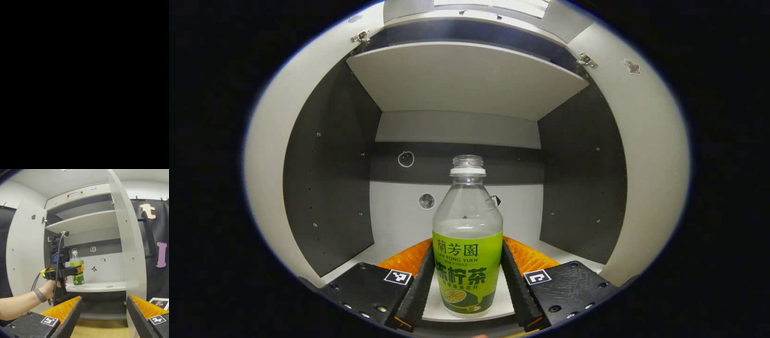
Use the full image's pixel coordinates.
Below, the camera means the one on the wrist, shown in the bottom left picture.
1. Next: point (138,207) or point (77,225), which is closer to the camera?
Point (77,225).
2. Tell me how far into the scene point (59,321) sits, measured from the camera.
Roughly 68 millimeters.
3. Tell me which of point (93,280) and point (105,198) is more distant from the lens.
Point (93,280).
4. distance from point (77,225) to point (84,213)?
Roughly 178 millimeters.
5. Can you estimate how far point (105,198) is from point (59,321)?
Roughly 648 millimeters.
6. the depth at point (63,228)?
Roughly 638 millimeters.
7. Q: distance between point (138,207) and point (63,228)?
Roughly 876 millimeters.
